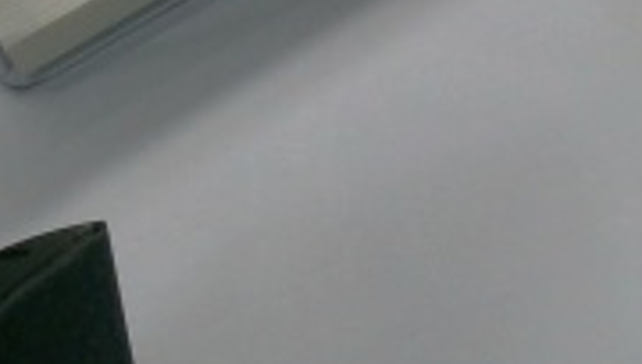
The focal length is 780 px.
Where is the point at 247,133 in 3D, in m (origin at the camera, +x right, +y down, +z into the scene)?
(-0.017, -0.011, 0.195)

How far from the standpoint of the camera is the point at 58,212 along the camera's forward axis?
193mm

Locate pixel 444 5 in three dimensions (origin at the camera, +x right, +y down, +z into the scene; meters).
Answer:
(0.033, -0.046, 0.208)

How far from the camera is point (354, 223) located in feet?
0.558

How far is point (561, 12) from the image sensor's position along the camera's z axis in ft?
0.647

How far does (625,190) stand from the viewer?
159 millimetres

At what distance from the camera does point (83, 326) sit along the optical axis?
86 millimetres

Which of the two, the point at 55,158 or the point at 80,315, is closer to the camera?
the point at 80,315

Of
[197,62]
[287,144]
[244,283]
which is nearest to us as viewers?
[244,283]

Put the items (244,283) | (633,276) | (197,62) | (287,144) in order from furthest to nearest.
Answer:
(197,62), (287,144), (244,283), (633,276)

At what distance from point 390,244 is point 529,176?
3.4 cm

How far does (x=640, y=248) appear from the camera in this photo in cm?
14.9

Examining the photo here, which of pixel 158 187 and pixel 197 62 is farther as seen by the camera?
pixel 197 62

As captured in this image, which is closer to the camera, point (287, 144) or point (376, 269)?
point (376, 269)

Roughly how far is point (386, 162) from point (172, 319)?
0.058 m

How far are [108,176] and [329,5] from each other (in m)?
0.074

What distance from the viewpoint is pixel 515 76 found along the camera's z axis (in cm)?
18.7

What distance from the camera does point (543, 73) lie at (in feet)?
0.608

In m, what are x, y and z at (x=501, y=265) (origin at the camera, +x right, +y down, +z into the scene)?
(0.037, 0.017, 0.154)

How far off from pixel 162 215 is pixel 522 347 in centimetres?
8.9

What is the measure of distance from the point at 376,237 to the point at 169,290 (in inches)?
1.80

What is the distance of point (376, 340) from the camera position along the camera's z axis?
15.1cm

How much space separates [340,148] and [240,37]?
0.169 feet
